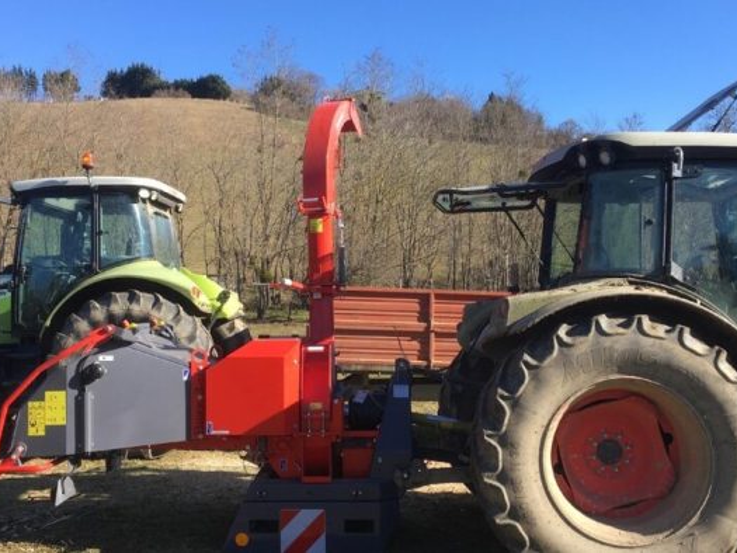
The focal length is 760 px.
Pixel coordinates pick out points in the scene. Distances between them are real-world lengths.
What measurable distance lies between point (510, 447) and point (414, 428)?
791 mm

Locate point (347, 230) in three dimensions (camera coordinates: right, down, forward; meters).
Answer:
(-0.51, -1.09, 18.09)

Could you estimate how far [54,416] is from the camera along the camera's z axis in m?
3.83

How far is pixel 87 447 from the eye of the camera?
3831 millimetres

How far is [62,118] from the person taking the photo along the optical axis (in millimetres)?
19713

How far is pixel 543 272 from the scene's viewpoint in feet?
15.5

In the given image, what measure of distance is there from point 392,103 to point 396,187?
232 centimetres

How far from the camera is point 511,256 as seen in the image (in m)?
18.3

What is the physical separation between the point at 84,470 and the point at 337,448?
2.97 meters

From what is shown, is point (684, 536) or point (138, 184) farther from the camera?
point (138, 184)

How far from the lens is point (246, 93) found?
20277 mm

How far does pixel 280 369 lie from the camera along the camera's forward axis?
156 inches

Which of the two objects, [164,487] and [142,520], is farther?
[164,487]

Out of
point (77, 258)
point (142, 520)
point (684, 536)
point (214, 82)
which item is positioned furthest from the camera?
point (214, 82)

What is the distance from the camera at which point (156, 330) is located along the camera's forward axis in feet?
14.5

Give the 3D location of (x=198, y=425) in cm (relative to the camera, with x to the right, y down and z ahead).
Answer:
(-90, 80, 399)

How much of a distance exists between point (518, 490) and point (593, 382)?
1.94 ft

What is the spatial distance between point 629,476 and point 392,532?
127cm

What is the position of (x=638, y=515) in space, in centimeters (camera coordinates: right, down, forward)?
(125, 111, 357)

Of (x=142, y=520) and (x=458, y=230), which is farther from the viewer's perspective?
(x=458, y=230)

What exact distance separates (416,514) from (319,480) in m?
1.14

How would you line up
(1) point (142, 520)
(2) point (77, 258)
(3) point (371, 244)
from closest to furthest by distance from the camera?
(1) point (142, 520), (2) point (77, 258), (3) point (371, 244)

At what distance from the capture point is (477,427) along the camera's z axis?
3540 millimetres
